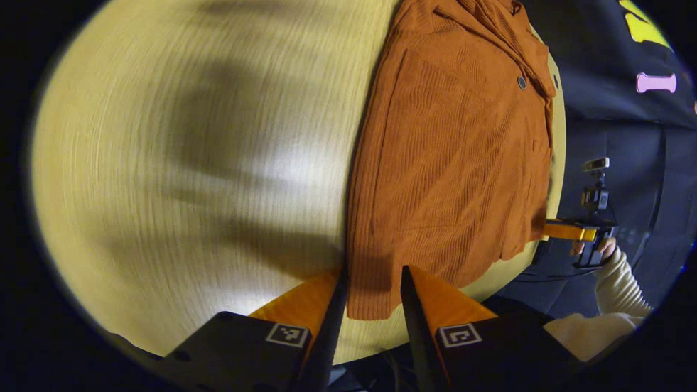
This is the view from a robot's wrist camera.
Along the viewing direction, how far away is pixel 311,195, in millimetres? 100 millimetres or so.
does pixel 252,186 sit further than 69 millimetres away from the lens Yes.
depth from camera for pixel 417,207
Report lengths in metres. Approximately 0.123 metres.
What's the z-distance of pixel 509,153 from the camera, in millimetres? 165 millimetres.
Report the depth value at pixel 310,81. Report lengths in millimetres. I'd estimate 84 millimetres.
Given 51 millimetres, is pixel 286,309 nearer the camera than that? No.
